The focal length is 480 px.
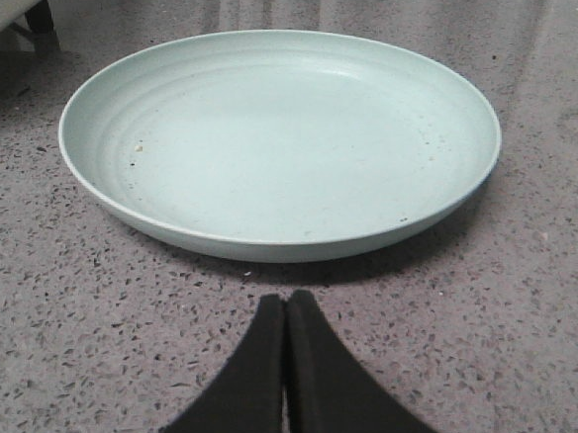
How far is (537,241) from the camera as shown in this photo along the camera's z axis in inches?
7.88

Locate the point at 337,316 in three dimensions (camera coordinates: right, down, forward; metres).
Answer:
(0.017, 0.035, 0.169)

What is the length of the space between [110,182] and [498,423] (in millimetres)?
174

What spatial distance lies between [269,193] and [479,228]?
0.299ft

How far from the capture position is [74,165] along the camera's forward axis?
0.623 ft

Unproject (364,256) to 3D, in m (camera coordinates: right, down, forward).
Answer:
(0.030, 0.016, 0.191)

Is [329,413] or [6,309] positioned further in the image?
[6,309]

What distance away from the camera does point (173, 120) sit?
10.50 inches

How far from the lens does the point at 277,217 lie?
0.205 meters

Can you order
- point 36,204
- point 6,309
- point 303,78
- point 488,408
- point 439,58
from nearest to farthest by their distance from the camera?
1. point 488,408
2. point 6,309
3. point 36,204
4. point 303,78
5. point 439,58

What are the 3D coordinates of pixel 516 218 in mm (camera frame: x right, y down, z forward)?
(98, 1, 210)

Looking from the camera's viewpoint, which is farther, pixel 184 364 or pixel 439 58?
pixel 439 58

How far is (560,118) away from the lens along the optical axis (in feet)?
0.922

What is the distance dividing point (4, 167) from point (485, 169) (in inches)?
8.60

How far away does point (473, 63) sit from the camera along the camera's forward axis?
34.1cm

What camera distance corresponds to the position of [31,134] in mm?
258

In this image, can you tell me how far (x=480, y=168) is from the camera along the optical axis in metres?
0.199

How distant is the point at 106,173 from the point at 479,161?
6.49 inches

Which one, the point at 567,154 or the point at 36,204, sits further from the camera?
the point at 567,154

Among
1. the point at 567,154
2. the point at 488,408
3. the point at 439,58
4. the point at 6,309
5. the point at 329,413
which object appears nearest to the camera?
the point at 329,413

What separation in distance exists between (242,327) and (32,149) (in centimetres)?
15.9

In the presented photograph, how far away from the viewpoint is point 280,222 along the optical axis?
20.3 cm

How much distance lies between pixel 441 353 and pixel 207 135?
0.522 ft
